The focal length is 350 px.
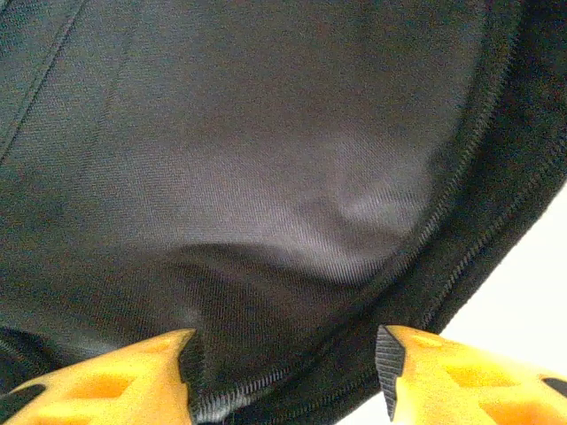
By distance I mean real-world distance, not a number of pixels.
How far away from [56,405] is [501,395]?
0.248 feet

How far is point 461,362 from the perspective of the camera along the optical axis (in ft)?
0.232

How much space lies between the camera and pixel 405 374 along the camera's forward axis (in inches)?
2.99

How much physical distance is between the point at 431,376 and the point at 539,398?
0.017 m

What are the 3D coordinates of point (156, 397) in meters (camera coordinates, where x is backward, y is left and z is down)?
(-0.064, 0.024, 0.035)

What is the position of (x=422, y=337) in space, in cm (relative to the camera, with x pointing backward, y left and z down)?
(-8.2, -3.2, 3.0)

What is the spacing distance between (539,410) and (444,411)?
0.015 m

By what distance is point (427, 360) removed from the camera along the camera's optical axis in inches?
2.74

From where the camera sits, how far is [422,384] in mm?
67

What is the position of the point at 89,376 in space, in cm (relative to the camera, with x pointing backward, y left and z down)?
(-6.8, 3.9, 3.3)

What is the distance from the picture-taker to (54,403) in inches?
2.28

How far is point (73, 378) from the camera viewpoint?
66mm

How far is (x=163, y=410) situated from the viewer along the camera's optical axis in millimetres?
67

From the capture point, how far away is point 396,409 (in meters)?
0.083

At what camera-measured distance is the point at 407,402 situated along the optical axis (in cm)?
7.5
